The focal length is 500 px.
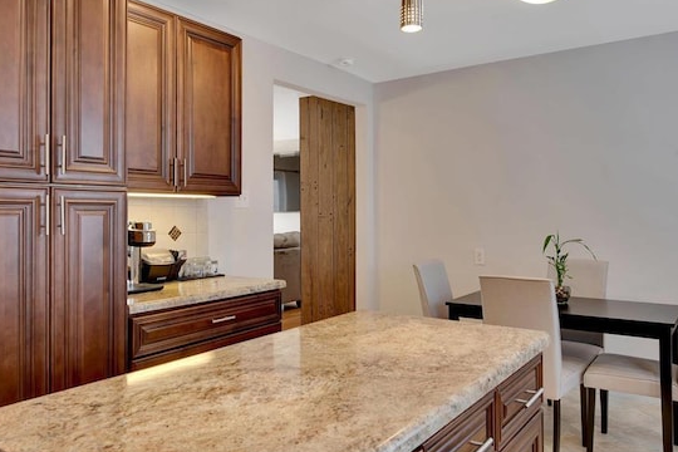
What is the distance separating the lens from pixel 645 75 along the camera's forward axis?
3.40 metres

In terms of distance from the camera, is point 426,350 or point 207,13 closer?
point 426,350

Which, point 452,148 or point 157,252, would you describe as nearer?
point 157,252

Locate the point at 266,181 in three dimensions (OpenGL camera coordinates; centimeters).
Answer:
(-49, 31, -346)

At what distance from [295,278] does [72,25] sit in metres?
5.11

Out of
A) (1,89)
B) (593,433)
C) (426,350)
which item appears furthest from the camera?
(593,433)

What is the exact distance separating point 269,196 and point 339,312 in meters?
1.83

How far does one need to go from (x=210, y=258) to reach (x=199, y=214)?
28cm

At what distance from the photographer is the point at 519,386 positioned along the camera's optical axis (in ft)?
4.58

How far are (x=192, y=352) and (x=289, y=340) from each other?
108 centimetres

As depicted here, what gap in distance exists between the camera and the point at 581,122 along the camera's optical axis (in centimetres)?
365

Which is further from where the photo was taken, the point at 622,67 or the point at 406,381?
the point at 622,67

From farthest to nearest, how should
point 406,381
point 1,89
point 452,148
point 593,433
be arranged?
point 452,148, point 593,433, point 1,89, point 406,381

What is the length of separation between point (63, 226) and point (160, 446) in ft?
4.48

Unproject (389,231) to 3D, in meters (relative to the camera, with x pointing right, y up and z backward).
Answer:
(0.47, -0.05, -4.59)

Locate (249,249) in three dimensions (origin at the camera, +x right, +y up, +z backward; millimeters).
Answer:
(-592, -152, -3339)

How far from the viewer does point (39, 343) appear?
183cm

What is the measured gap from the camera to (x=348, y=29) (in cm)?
321

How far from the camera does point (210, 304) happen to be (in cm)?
245

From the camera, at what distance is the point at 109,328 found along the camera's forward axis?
2.04 m

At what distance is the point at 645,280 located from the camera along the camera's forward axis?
3.42 meters

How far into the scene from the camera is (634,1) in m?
2.78

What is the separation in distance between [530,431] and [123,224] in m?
1.71
